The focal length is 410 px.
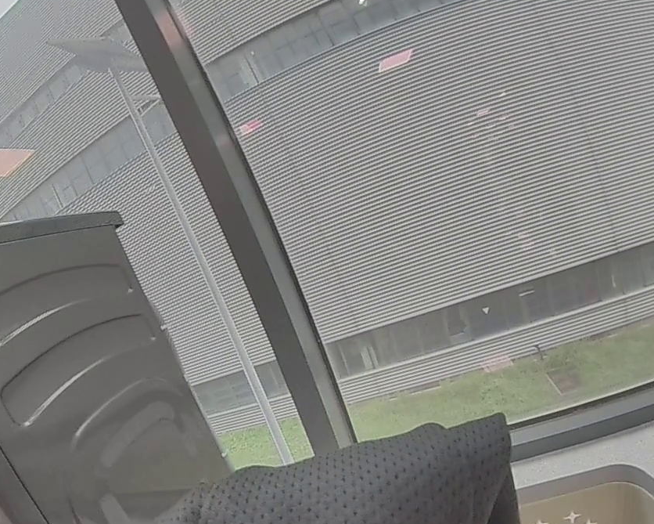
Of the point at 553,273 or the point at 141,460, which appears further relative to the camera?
the point at 553,273

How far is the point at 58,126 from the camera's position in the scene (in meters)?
0.98

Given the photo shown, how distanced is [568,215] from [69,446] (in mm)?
1043

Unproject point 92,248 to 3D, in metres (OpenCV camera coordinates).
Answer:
(-0.323, -0.032, 0.517)

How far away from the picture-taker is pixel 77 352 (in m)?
0.41

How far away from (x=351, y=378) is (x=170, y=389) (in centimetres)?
56.5

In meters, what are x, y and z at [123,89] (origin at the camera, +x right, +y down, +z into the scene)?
(-0.462, -0.443, 0.906)

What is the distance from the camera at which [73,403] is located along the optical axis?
0.37m

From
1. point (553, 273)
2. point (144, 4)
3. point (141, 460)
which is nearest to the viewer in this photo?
point (141, 460)

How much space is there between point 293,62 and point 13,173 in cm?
86.9

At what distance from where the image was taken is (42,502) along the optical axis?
275 mm

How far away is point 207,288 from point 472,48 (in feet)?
2.67

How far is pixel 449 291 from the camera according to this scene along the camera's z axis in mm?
969

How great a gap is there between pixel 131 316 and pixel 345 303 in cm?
56.1

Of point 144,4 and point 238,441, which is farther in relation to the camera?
point 238,441

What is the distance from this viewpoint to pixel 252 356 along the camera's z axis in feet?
3.26

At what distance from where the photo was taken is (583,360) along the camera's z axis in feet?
3.15

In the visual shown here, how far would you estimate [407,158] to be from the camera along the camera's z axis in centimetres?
93.0

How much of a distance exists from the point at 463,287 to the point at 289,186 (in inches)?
18.08

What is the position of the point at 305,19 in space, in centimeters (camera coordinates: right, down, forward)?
(-2.5, -54.4, 89.2)

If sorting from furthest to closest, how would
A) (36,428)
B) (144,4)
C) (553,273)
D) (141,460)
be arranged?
(553,273)
(144,4)
(141,460)
(36,428)

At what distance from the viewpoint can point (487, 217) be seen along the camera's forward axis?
36.75 inches

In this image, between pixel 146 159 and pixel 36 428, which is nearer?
pixel 36 428
